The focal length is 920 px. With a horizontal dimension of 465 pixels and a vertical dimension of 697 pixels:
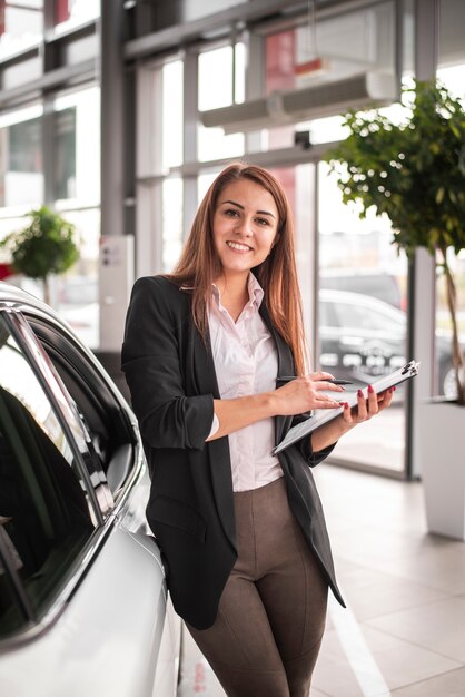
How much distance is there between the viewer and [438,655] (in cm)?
349

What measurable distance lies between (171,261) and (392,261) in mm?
3285

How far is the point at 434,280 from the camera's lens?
21.7ft

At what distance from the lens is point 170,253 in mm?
9797

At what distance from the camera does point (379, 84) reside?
20.4ft

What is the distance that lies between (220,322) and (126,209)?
822 cm

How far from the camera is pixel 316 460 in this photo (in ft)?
6.67

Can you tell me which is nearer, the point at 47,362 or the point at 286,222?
the point at 47,362

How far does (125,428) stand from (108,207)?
7596 millimetres

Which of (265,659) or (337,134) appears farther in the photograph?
(337,134)

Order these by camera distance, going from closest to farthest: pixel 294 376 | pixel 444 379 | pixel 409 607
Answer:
1. pixel 294 376
2. pixel 409 607
3. pixel 444 379

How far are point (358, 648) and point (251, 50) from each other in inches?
243

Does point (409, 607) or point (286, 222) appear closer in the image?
point (286, 222)

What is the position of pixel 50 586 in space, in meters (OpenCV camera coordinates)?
(-0.25, 0.32, 1.25)

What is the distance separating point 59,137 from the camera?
11758 millimetres

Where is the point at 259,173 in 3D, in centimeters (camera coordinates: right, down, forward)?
(6, -37, 196)

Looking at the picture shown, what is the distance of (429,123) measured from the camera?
186 inches

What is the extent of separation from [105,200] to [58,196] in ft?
7.45

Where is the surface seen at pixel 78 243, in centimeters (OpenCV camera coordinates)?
(-188, -128, 1117)

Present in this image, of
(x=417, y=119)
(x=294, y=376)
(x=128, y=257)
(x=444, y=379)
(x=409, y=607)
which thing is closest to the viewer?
(x=294, y=376)

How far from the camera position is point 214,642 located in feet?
5.95

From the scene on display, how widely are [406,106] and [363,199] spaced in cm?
54

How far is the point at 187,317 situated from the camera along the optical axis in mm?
1843
